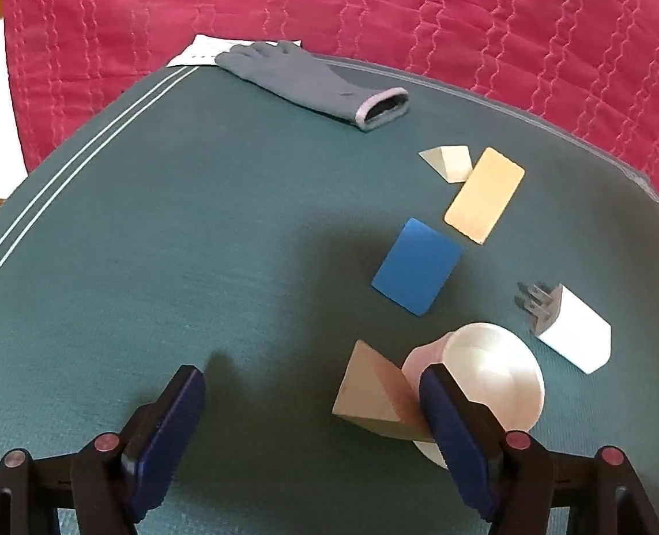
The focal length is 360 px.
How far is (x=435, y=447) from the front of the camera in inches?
4.60

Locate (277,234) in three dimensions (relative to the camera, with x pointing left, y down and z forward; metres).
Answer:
(0.027, -0.017, 0.181)

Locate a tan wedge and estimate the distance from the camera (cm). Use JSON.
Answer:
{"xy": [371, 397], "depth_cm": 11.5}

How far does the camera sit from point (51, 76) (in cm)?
40.9

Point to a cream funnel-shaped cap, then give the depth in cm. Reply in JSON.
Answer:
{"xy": [492, 377], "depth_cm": 13.0}

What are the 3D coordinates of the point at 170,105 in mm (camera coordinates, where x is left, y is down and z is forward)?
(137, -143, 265)

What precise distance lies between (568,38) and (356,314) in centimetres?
52.4

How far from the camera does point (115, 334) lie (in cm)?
12.8

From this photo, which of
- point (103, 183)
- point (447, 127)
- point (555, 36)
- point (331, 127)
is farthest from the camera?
point (555, 36)

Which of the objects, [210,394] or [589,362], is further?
[589,362]

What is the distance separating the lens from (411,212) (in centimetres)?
21.4

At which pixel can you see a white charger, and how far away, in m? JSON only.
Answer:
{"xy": [575, 334], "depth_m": 0.146}

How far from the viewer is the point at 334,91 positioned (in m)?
0.28

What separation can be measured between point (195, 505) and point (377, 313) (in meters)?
0.11

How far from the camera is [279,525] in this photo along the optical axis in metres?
0.10

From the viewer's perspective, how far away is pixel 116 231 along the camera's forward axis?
16.5 centimetres

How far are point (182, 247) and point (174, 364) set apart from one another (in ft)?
0.21

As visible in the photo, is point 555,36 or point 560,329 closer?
point 560,329

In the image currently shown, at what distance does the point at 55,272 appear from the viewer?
14.0cm

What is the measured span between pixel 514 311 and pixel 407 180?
0.376 ft
